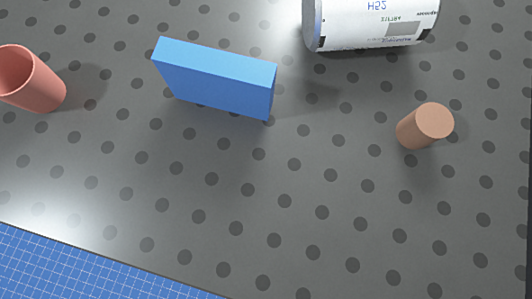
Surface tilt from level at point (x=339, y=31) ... 65°
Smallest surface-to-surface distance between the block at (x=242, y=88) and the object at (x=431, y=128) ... 12.1 cm
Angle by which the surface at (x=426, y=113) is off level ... 0°
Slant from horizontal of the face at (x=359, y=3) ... 31°
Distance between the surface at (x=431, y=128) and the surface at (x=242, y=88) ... 16.0 cm
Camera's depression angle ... 76°
